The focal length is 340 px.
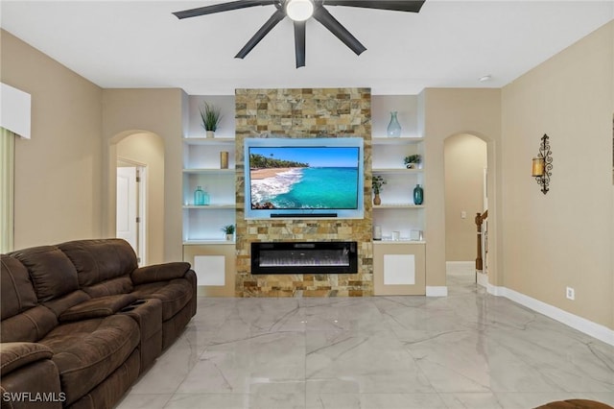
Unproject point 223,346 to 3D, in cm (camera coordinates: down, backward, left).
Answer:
(130, -316, 77)

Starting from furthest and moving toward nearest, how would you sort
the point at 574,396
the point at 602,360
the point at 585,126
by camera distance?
the point at 585,126, the point at 602,360, the point at 574,396

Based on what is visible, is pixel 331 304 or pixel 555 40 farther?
pixel 331 304

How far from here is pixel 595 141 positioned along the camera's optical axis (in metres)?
3.38

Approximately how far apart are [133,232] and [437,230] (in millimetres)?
5027

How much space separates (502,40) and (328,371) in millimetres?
3626

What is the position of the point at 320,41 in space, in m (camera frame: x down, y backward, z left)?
(-1.70, -3.60, -0.15)

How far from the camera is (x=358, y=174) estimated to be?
500 centimetres

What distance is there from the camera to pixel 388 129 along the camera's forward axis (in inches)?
204

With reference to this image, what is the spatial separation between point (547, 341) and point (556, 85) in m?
2.76

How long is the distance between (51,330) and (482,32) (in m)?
4.44

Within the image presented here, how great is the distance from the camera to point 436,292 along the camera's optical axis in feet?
16.2

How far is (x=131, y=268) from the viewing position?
3.64 metres

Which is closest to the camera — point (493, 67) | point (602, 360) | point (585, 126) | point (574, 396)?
point (574, 396)

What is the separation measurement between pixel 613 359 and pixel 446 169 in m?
4.70

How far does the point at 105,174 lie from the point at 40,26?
6.95 ft

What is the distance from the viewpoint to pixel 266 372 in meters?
2.63

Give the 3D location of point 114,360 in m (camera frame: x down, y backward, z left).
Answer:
(0.95, -2.09, 1.17)

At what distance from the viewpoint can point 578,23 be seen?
324 centimetres

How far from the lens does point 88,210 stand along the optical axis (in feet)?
15.1

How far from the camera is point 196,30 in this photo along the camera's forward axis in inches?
132

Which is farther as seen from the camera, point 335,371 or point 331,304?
point 331,304

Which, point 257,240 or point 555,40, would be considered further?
point 257,240
